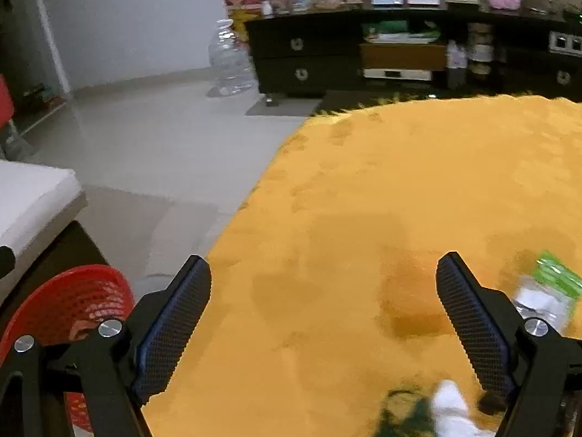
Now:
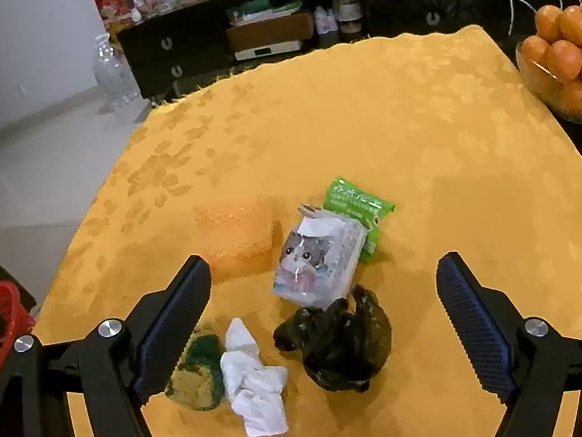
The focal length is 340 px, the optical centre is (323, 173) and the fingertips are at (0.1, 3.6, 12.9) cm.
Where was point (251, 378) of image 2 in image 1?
out of view
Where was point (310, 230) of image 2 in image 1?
[529, 301]
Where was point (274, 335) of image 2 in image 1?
[479, 400]
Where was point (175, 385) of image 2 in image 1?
out of view
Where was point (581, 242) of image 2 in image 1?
out of view
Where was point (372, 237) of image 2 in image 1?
[569, 313]
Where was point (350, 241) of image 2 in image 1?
[559, 316]
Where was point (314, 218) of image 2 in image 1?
[532, 290]
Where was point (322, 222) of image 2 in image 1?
[538, 295]
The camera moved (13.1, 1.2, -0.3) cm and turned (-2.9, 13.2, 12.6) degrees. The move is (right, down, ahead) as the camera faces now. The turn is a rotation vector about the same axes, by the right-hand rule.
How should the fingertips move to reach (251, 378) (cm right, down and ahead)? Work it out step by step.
Match in image 1: out of view, so can't triangulate
Estimated depth: about 17.9 cm
Right of the camera: about -4.5 cm
Down from the camera: about 12.6 cm
From the fingertips = (right, down, depth) - fingertips = (-4.5, 12.6, 17.9) - (0.1, 3.6, 12.9) = (-4.6, 9.0, 5.0) cm
Is that point where the fingertips would close? no
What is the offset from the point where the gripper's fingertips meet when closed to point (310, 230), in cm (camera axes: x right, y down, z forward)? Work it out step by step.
Match in image 1: (529, 301)
Lens distortion: too large to triangulate
Estimated depth: about 25.0 cm
Right of the camera = (x - centre x) * depth / focal length = (310 - 323) * 25.0 / 340 = -1.0 cm
Down from the camera = (y - centre y) * depth / focal length = (230 - 173) * 25.0 / 340 = 4.2 cm
From the fingertips = (right, down, depth) - fingertips = (-1.0, 4.2, 25.0) - (0.1, 3.6, 12.9) = (-1.1, 0.6, 12.1) cm
Is that point where the fingertips would close? no
